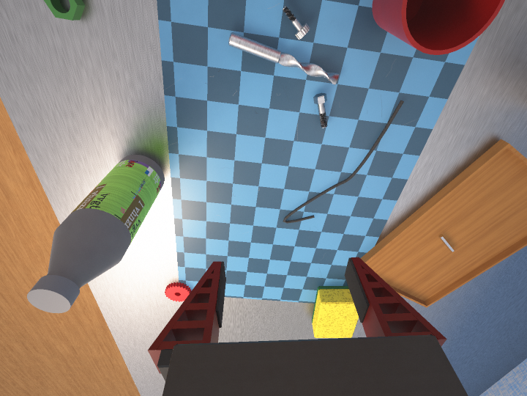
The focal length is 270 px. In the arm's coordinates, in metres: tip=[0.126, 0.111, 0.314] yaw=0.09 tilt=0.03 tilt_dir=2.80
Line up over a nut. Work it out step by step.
Nut: pixel (64, 14)
Spot straight below the gripper: (272, 121)
Gap right in the picture ≈ -0.193 m
Gap up in the picture ≈ 0.106 m
Picture right, in the arm's axes = (cos(yaw), sin(yaw)) = (cos(0.09), sin(0.09)) = (0.996, 0.090)
Picture up, in the arm's axes = (-sin(yaw), cos(yaw)) = (-0.090, 0.996)
Move = gap right * picture right + gap up * picture up = -0.193 * (0.996, 0.090) + 0.106 * (-0.090, 0.996) = (-0.202, 0.088) m
Goal = tip + move = (0.126, 0.111) + (-0.202, 0.088) = (-0.076, 0.199) m
Distance to move = sqrt((-0.202)^2 + 0.088^2) = 0.220 m
Lined up to begin with (within 0.02 m)? 0.220 >= 0.02, so no
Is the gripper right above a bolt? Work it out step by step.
Bolt: pixel (321, 108)
Spot straight below the gripper: (272, 121)
Gap right in the picture ≈ 0.055 m
Gap up in the picture ≈ 0.018 m
Picture right, in the arm's axes = (cos(yaw), sin(yaw)) = (cos(0.09), sin(0.09)) = (0.996, 0.090)
Picture up, in the arm's axes = (-sin(yaw), cos(yaw)) = (-0.090, 0.996)
Move = gap right * picture right + gap up * picture up = 0.055 * (0.996, 0.090) + 0.018 * (-0.090, 0.996) = (0.053, 0.023) m
Goal = tip + move = (0.126, 0.111) + (0.053, 0.023) = (0.179, 0.134) m
Distance to move = sqrt(0.053^2 + 0.023^2) = 0.058 m
Lined up (within 0.02 m)? 0.058 >= 0.02, so no
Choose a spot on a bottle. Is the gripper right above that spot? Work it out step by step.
Bottle: pixel (98, 232)
Spot straight below the gripper: (272, 121)
Gap right in the picture ≈ -0.156 m
Gap up in the picture ≈ -0.050 m
Picture right, in the arm's axes = (cos(yaw), sin(yaw)) = (cos(0.09), sin(0.09)) = (0.996, 0.090)
Picture up, in the arm's axes = (-sin(yaw), cos(yaw)) = (-0.090, 0.996)
Move = gap right * picture right + gap up * picture up = -0.156 * (0.996, 0.090) + (-0.050) * (-0.090, 0.996) = (-0.151, -0.064) m
Goal = tip + move = (0.126, 0.111) + (-0.151, -0.064) = (-0.025, 0.047) m
Distance to move = sqrt((-0.151)^2 + (-0.064)^2) = 0.164 m
Lined up (within 0.02 m)? 0.164 >= 0.02, so no
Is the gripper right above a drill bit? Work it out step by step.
Drill bit: pixel (278, 56)
Spot straight below the gripper: (272, 121)
Gap right in the picture ≈ 0.005 m
Gap up in the picture ≈ 0.070 m
Picture right, in the arm's axes = (cos(yaw), sin(yaw)) = (cos(0.09), sin(0.09)) = (0.996, 0.090)
Picture up, in the arm's axes = (-sin(yaw), cos(yaw)) = (-0.090, 0.996)
Move = gap right * picture right + gap up * picture up = 0.005 * (0.996, 0.090) + 0.070 * (-0.090, 0.996) = (-0.001, 0.070) m
Goal = tip + move = (0.126, 0.111) + (-0.001, 0.070) = (0.125, 0.181) m
Distance to move = sqrt((-0.001)^2 + 0.070^2) = 0.070 m
Lined up (within 0.02 m)? 0.070 >= 0.02, so no
